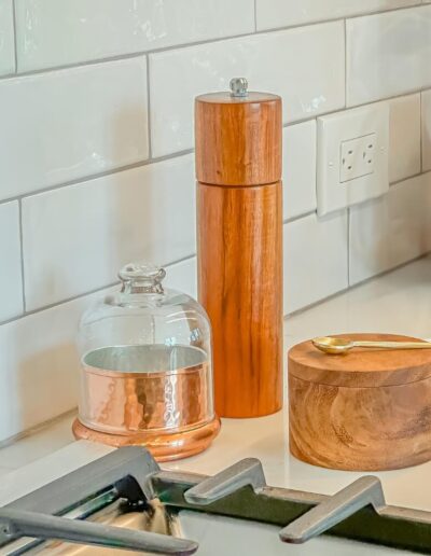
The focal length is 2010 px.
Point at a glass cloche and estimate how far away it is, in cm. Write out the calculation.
Location: (147, 367)
Edge pixels: (134, 264), (157, 458)
Size in pixels = √((157 − 134)² + (458 − 264)²) = 195 px
Actual size ≈ 11.5 cm
Depth = focal length × actual size ÷ size in pixels = 2010 × 11.5 ÷ 195 = 118.5 cm
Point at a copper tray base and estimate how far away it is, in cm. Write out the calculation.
Location: (156, 440)
Edge pixels: (74, 436), (211, 441)
Size in pixels = √((211 − 74)² + (441 − 436)²) = 137 px
Actual size ≈ 7.9 cm
Depth = focal length × actual size ÷ size in pixels = 2010 × 7.9 ÷ 137 = 115.9 cm
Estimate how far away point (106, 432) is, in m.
1.167
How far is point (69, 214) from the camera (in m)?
1.242
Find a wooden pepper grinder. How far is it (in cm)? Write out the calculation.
Location: (240, 242)
Edge pixels: (234, 81), (247, 414)
Size in pixels = √((247 − 234)² + (414 − 81)²) = 333 px
Actual size ≈ 20.1 cm
Depth = focal length × actual size ÷ size in pixels = 2010 × 20.1 ÷ 333 = 121.3 cm
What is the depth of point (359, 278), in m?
1.584
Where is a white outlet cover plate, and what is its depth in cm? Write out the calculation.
Location: (334, 153)
Edge pixels: (334, 210), (366, 106)
Size in pixels = √((366 − 334)² + (210 − 106)²) = 109 px
Actual size ≈ 8.3 cm
Depth = focal length × actual size ÷ size in pixels = 2010 × 8.3 ÷ 109 = 153.1 cm
